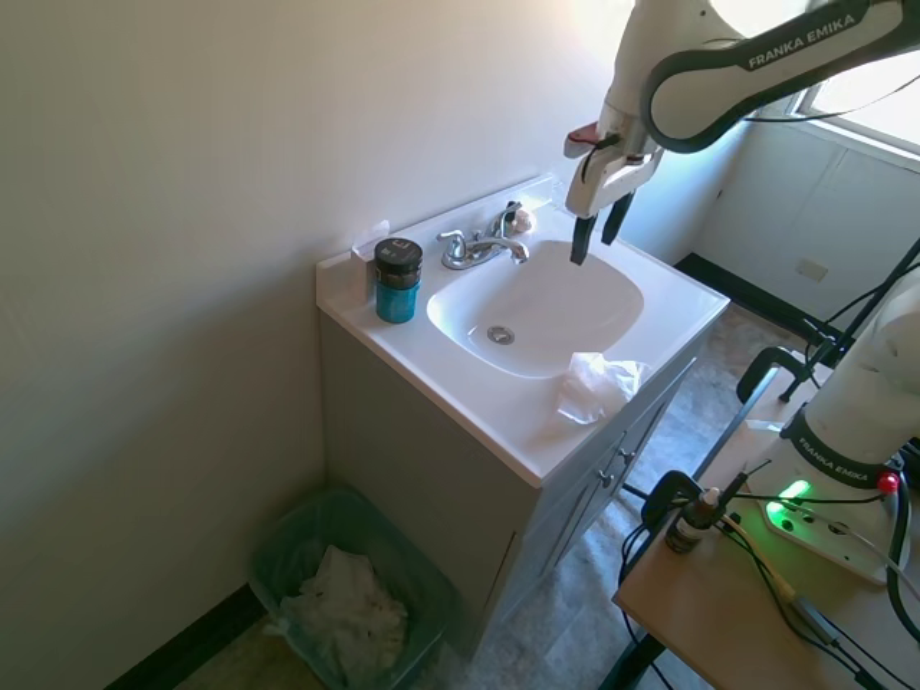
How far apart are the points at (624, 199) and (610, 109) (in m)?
0.161
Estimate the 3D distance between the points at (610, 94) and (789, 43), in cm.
23.0
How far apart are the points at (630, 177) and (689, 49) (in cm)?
17.4
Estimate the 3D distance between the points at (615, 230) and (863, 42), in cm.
40.8
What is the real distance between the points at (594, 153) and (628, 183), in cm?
11.6
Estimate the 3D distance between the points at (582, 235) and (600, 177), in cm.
10.8
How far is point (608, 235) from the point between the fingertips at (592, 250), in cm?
4.2
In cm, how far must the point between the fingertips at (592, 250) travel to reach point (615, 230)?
4.8
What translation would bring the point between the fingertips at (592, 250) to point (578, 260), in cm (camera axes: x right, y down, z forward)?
-2.9, 2.0, -3.3
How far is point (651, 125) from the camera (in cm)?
60.7
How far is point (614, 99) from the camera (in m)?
0.702
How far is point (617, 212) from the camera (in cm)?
85.7
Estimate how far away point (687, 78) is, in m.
0.562
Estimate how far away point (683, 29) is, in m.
0.629
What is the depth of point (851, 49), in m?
0.494
